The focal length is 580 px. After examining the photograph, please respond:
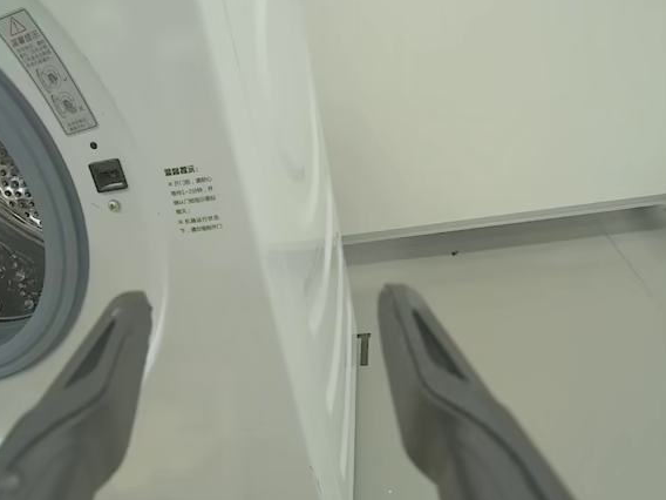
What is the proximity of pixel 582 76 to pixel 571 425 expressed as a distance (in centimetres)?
53.7

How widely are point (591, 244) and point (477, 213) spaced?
8.03 inches

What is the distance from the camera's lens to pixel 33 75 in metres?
0.34

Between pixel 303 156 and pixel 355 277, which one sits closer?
pixel 303 156

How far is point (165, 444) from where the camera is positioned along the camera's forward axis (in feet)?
1.55

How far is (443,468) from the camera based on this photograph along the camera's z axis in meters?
0.09

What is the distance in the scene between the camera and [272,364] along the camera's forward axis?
42.3cm

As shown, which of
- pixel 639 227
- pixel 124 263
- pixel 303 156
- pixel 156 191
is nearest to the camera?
pixel 156 191

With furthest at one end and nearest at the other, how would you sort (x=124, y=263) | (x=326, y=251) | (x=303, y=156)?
(x=326, y=251) → (x=303, y=156) → (x=124, y=263)

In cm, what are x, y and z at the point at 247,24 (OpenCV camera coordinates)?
(-5.7, -15.0, 38.2)

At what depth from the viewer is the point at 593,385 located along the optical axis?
78.8 centimetres

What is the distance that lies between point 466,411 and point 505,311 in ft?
2.96

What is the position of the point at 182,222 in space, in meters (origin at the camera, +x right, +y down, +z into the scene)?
(-0.097, -0.017, 0.369)

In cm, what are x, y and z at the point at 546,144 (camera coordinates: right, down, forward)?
(35.0, -17.4, 101.0)

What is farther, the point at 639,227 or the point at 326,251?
the point at 639,227

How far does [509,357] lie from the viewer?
85.8cm

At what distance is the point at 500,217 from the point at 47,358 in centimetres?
82.0

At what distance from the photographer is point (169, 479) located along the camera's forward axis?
494 millimetres

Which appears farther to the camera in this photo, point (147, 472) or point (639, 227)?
point (639, 227)

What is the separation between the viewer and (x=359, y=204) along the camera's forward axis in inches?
41.88

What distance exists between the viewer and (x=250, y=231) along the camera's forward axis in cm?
37.2

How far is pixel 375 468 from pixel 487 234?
0.59 m

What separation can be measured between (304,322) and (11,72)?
27.9 centimetres
